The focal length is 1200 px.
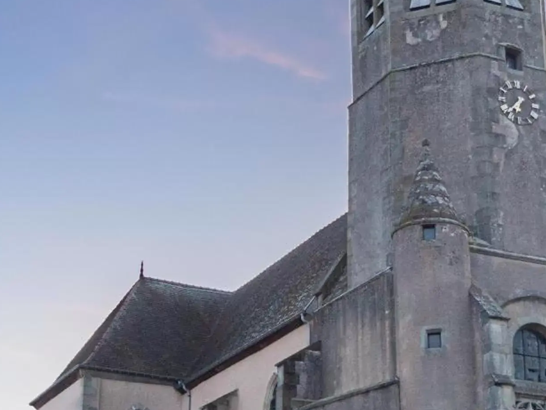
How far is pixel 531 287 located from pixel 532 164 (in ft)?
9.07

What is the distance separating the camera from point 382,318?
22253 millimetres

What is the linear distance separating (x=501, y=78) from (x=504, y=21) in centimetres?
142

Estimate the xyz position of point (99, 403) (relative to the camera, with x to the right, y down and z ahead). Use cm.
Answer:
(-448, 514, 3075)

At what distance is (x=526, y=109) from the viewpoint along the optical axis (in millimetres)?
24833

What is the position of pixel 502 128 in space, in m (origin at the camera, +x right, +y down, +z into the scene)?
(4.63, -1.54, 24.32)

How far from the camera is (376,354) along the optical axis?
22149 millimetres

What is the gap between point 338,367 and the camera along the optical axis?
2286 cm

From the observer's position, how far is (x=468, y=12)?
2522 centimetres

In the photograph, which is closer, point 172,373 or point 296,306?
point 296,306

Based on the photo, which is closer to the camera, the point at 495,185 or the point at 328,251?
the point at 495,185

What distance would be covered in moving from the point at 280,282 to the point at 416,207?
9332 millimetres

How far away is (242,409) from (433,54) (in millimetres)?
9465

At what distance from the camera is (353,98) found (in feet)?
87.4

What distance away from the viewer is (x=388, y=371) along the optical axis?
21784 millimetres

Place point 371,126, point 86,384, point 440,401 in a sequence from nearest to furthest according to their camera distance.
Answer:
point 440,401, point 371,126, point 86,384

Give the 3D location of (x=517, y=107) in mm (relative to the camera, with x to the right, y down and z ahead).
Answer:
(5017, -1984, 24721)

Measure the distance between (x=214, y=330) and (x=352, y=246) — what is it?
9.72 m

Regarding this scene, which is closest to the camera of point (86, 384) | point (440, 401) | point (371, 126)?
point (440, 401)

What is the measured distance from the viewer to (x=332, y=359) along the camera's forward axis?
2302cm

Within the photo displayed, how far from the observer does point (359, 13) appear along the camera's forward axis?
2756 centimetres

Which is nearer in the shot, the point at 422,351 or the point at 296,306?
the point at 422,351

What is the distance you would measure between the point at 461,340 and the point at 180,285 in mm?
16121
